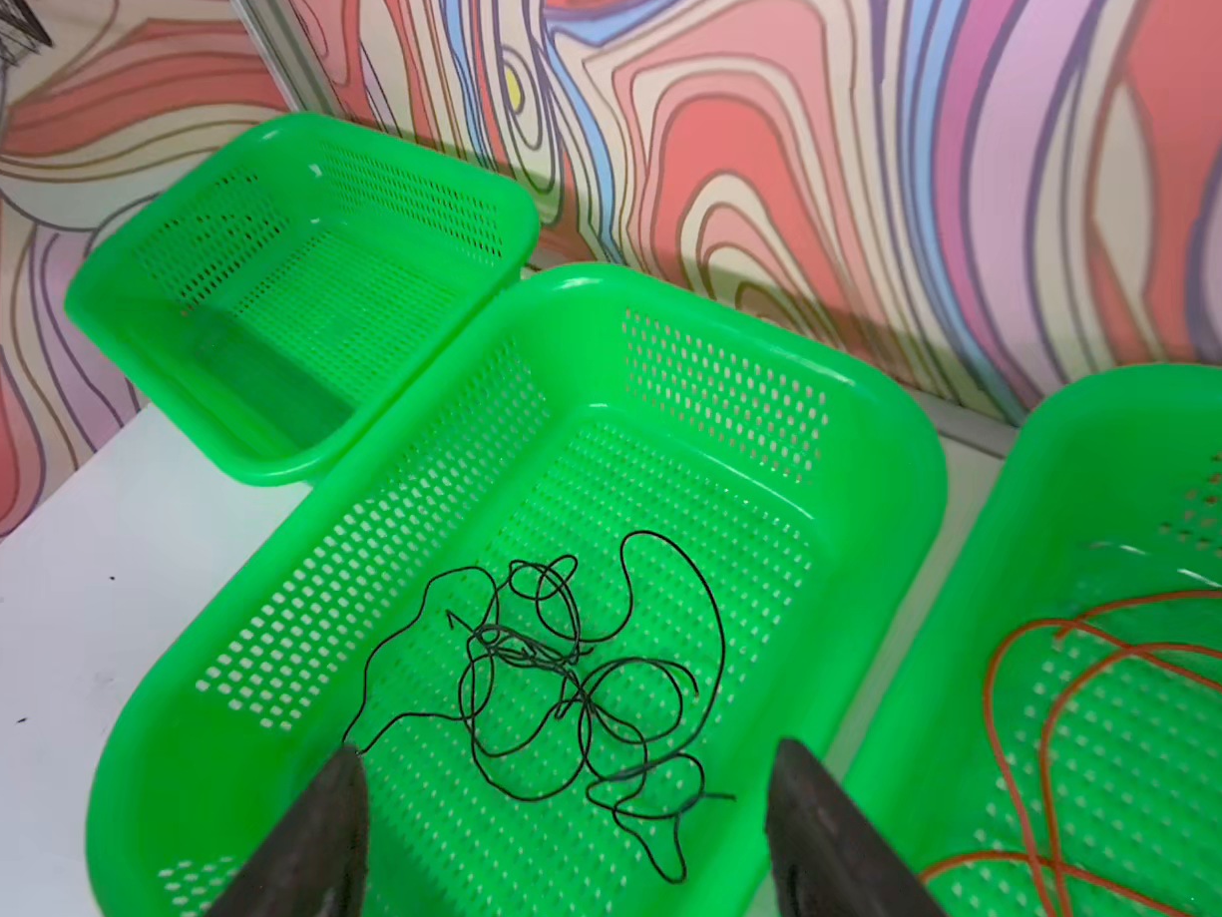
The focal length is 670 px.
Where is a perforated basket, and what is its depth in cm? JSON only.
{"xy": [291, 280], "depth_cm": 64.7}
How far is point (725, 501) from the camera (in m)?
0.404
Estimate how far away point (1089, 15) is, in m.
0.265
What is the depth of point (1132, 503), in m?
0.327
